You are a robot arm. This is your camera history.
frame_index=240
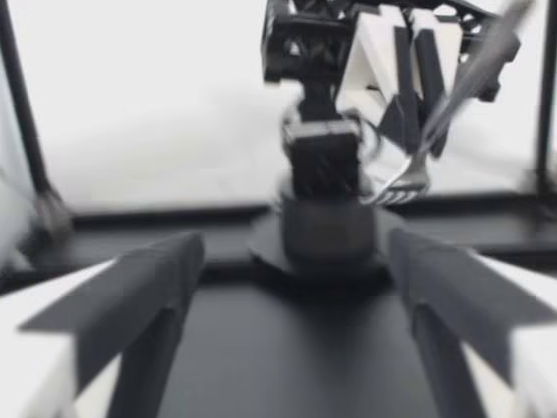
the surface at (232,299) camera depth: 74 centimetres
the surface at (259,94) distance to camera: 106 centimetres
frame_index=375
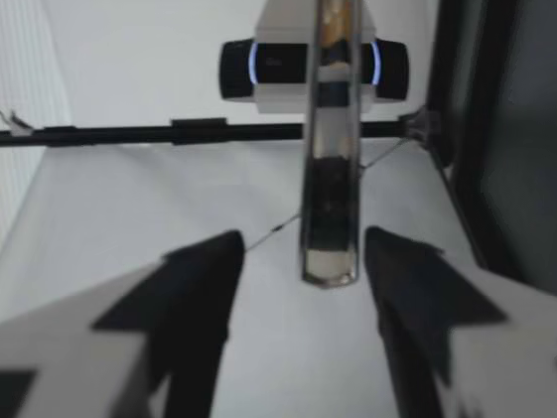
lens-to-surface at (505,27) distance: 66 centimetres
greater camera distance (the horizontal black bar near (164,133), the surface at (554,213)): The horizontal black bar near (164,133)
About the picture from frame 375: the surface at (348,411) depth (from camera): 61 centimetres
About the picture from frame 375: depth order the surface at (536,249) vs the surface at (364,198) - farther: The surface at (364,198)
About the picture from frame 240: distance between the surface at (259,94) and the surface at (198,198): 20 centimetres
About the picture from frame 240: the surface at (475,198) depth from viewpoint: 91 centimetres
